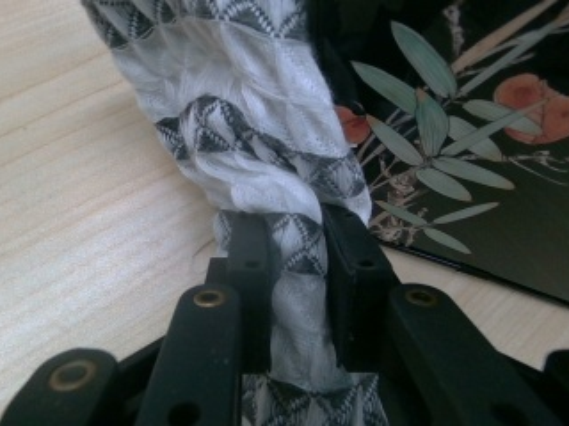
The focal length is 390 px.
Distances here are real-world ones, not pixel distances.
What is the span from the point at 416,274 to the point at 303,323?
76mm

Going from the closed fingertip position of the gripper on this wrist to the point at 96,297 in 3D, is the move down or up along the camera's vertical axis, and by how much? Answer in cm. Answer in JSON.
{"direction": "down", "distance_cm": 1.8}

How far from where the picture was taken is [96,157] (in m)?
0.126

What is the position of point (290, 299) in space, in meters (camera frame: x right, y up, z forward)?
(0.001, -0.019, 0.084)

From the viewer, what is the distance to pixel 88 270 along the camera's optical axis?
0.377 ft

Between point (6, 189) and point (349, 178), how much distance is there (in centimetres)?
10.6

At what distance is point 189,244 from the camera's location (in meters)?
0.126

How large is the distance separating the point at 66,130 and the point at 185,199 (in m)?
0.047

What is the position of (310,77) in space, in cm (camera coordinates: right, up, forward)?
(0.5, 2.5, 7.2)

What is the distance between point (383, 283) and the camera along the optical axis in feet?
0.238

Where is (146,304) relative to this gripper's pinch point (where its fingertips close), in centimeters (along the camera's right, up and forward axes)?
(-4.4, -2.1, 0.3)

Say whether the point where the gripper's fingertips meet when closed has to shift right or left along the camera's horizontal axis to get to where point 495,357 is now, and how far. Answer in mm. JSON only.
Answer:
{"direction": "right", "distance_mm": 28}

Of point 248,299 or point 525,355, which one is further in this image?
point 525,355

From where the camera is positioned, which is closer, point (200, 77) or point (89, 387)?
point (89, 387)

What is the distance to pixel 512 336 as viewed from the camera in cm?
14.9

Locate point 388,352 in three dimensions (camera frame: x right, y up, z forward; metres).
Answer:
(0.019, -0.026, 0.072)

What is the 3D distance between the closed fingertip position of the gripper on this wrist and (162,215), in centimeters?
4.4

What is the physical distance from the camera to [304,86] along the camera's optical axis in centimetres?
7.2

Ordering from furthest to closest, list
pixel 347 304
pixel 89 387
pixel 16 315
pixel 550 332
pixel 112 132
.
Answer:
1. pixel 550 332
2. pixel 112 132
3. pixel 16 315
4. pixel 347 304
5. pixel 89 387

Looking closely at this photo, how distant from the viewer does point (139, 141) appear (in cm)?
13.1

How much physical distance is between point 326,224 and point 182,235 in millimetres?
59

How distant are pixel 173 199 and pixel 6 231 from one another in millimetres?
51

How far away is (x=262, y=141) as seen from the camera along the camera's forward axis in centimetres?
7.8

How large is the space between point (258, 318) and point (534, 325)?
0.131 metres

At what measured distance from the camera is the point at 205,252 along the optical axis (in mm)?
126

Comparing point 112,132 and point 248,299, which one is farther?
point 112,132

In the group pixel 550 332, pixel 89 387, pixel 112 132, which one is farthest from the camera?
pixel 550 332
